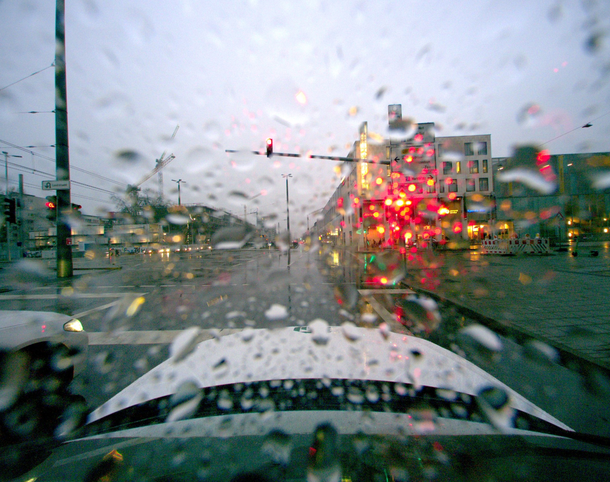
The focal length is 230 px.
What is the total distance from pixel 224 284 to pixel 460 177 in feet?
34.8

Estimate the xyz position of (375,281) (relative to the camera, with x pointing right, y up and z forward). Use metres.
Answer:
(2.34, -1.47, 8.14)

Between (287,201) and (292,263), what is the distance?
3301 centimetres

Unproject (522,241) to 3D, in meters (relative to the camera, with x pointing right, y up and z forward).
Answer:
(13.83, -0.11, 14.84)

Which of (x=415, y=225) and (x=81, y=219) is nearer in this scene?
(x=81, y=219)

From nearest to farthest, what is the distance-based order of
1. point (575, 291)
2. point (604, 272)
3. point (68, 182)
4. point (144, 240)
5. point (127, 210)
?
point (575, 291)
point (604, 272)
point (68, 182)
point (144, 240)
point (127, 210)

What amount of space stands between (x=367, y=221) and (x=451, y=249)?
83.9 ft

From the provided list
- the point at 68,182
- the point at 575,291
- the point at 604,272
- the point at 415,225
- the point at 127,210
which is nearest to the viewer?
the point at 575,291

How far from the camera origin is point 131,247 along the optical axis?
64701mm

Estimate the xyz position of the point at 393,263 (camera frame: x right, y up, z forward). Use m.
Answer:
(4.95, -1.41, 13.42)

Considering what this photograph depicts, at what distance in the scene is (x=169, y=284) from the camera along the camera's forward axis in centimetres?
791

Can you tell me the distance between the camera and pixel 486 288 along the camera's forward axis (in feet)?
20.5

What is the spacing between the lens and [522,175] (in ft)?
155

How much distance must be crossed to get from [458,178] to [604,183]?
65.8 meters

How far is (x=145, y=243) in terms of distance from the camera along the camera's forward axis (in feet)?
218

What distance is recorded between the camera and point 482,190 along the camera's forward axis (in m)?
44.5

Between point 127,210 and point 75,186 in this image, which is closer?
point 75,186

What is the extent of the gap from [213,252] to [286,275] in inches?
1418

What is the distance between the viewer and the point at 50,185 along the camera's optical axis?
1001 centimetres

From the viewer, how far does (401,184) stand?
1060 centimetres

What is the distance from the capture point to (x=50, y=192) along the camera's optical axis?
9957 millimetres

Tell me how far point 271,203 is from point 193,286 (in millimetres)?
32354
